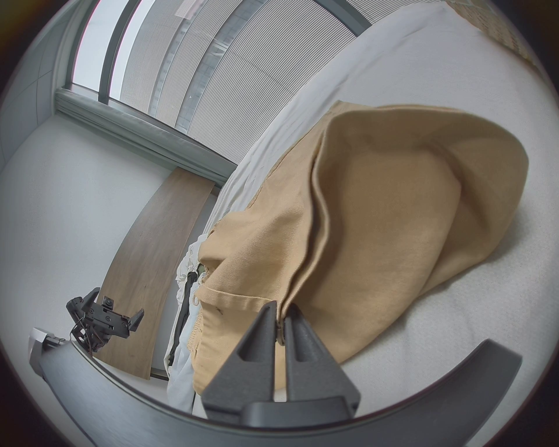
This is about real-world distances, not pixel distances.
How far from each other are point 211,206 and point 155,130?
31.27 inches

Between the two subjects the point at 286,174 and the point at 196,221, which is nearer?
the point at 286,174

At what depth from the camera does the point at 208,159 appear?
111.3 cm

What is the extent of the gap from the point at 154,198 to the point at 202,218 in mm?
400

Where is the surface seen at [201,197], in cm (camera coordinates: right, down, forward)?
(-64.2, -22.0, 115.6)

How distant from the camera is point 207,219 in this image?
1109 mm

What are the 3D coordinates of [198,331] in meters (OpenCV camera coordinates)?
(-0.171, 0.226, 0.254)

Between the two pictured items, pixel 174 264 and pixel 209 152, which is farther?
pixel 209 152

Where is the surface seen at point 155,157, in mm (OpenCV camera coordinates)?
(-1080, -582, 1024)

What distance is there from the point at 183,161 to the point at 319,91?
3.953 ft

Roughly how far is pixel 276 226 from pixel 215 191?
133.2cm

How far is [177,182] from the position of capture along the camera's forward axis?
3.547 feet

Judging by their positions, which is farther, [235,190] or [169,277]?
[169,277]

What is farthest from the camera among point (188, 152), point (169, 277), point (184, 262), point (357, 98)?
point (188, 152)

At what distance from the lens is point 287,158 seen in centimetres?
25.6

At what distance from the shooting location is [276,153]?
1.135ft

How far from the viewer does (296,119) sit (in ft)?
1.177

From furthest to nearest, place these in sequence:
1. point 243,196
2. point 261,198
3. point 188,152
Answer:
point 188,152 → point 243,196 → point 261,198

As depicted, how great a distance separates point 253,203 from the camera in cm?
33.6

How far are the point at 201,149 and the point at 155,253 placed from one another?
845mm

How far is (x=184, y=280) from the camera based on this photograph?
1.578 ft

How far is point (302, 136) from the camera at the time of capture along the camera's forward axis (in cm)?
25.4

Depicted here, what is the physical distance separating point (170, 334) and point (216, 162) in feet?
4.100
